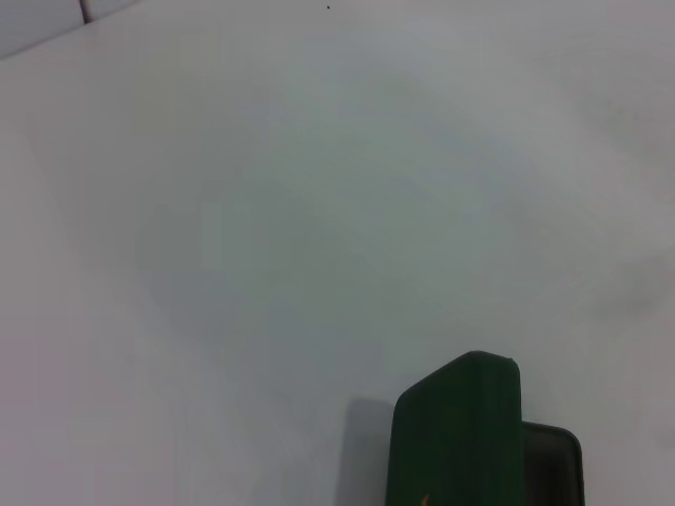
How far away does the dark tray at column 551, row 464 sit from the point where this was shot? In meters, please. 0.260
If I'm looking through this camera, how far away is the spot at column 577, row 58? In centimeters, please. 42.2
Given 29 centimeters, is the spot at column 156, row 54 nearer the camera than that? No
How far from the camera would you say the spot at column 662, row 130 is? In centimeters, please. 39.6
